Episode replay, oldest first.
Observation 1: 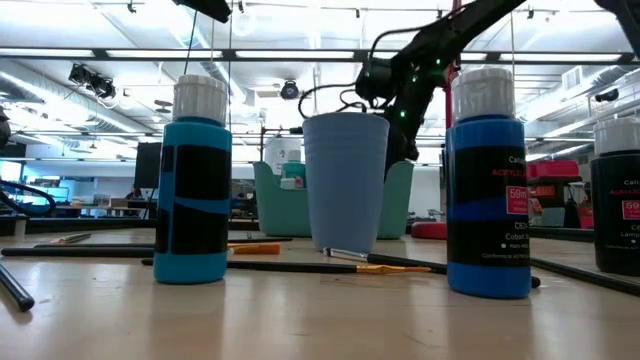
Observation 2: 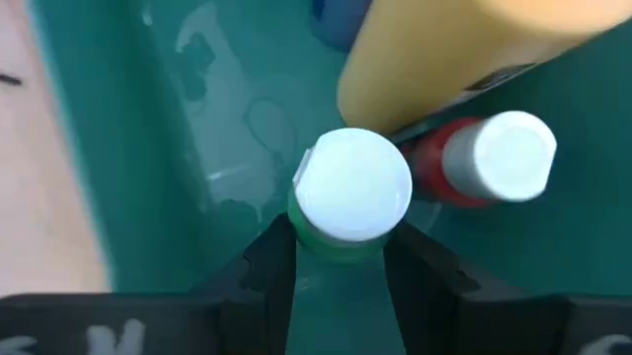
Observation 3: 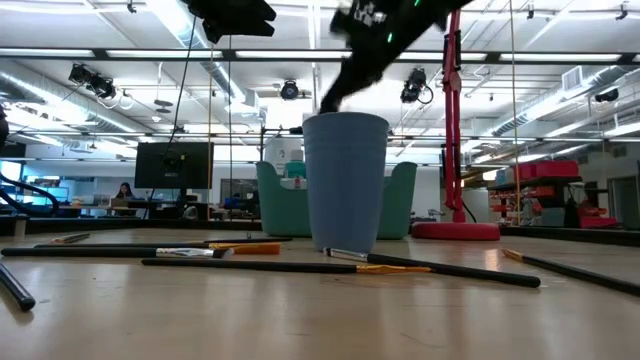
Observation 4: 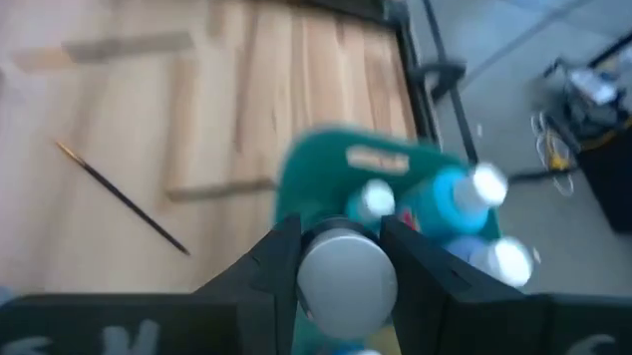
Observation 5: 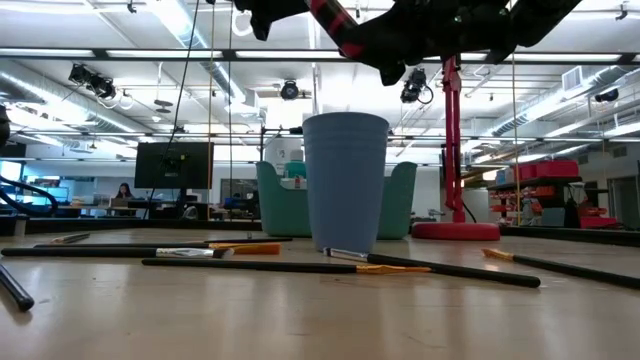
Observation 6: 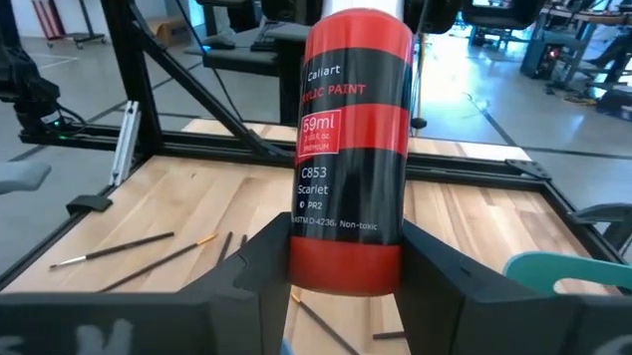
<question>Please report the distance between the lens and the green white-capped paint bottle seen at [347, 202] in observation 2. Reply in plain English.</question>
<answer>7 cm from the camera.</answer>
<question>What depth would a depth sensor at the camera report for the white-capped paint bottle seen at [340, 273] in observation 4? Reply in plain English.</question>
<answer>Estimated at 8 cm.</answer>
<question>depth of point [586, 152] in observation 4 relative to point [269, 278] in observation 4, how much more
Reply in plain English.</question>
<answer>by 187 cm</answer>
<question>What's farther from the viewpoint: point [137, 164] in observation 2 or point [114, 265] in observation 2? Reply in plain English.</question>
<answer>Point [137, 164] in observation 2 is more distant.</answer>
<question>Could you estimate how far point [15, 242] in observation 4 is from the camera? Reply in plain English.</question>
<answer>25 cm, roughly.</answer>
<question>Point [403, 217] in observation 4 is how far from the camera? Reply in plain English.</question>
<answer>27 cm or so.</answer>
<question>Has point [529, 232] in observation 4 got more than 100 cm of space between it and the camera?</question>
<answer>yes</answer>
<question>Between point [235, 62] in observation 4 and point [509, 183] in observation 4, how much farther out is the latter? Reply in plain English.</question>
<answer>Close to 133 cm.</answer>
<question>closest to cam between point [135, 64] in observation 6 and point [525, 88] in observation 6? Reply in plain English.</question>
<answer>Point [135, 64] in observation 6, by the look of it.</answer>
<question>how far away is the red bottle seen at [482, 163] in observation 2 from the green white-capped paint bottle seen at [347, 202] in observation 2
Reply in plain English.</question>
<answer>The distance is about 5 cm.</answer>
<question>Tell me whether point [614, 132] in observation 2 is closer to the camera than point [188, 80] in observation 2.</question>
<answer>yes</answer>
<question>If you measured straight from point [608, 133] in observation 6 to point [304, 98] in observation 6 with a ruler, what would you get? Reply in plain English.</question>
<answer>396 cm or so.</answer>
